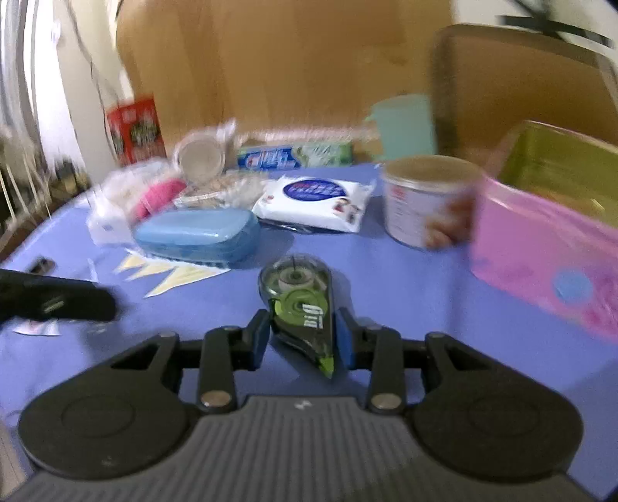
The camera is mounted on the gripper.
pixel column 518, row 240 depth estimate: 132 mm
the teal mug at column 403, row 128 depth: 344 mm
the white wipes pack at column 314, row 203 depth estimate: 248 mm
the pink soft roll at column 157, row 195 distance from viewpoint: 293 mm
